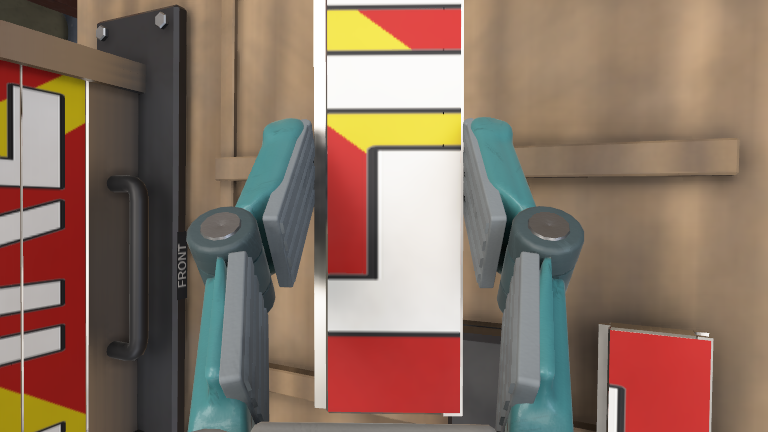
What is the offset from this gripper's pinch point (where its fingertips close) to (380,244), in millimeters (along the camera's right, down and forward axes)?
(-2, 18, 3)

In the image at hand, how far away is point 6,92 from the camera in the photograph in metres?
0.283

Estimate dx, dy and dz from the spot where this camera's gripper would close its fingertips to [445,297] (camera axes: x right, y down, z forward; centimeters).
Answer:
(1.7, 3.4, 0.3)

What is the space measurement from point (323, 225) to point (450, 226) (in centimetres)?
3.8

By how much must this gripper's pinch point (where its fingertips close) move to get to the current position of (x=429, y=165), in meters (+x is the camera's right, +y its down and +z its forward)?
(0.012, -0.004, 0.002)

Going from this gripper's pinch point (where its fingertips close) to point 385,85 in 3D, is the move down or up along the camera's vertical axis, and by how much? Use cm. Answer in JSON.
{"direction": "up", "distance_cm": 2.7}

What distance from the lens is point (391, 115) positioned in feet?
0.454

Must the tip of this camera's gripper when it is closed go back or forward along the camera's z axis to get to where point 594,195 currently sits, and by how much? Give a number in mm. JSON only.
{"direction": "forward", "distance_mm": 104}

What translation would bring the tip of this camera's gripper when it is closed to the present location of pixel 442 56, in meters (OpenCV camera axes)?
(0.016, -0.036, 0.002)

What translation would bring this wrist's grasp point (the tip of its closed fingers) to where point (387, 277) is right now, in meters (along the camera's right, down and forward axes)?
(0.000, 0.028, 0.003)

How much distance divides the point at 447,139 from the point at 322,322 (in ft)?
0.216

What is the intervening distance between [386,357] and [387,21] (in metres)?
0.097

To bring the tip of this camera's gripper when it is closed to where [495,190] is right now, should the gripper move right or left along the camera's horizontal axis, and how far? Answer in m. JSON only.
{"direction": "right", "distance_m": 0.025}

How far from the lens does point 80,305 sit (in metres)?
0.326

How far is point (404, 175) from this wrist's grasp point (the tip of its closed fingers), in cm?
0.6

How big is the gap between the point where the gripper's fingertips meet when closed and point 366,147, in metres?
0.012

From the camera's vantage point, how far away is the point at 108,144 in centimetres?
34.1

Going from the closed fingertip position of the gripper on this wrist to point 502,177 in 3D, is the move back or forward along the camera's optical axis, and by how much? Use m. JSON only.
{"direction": "back", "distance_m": 0.022}

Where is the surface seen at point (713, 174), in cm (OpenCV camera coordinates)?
(14.5, -1.8, 21.1)

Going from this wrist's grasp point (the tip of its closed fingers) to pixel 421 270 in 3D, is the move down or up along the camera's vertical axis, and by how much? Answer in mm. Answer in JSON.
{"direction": "down", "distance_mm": 26}
